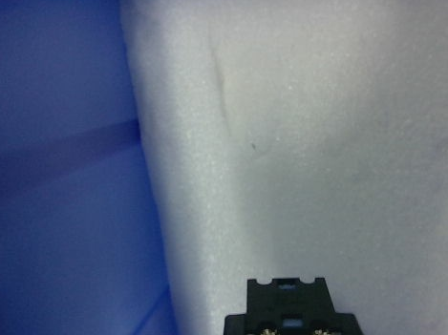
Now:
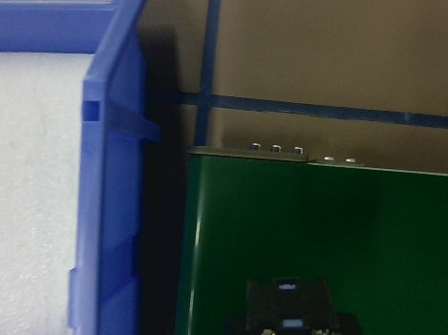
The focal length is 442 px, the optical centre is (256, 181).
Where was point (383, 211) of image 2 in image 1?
out of view
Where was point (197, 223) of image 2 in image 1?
out of view
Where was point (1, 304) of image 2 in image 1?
out of view
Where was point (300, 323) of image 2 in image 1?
moved
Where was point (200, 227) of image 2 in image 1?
out of view
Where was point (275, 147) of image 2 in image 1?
out of view
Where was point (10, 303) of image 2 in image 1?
out of view
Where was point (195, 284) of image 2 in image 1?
out of view
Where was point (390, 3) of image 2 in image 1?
out of view
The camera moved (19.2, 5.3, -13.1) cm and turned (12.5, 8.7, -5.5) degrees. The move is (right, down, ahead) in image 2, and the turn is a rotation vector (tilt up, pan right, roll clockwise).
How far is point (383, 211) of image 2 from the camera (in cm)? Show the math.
Same point in image 1: out of view, so can't triangulate
Depth ≈ 27.9 cm
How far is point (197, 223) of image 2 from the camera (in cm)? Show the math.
Same point in image 1: out of view, so can't triangulate
Depth ≈ 27.7 cm
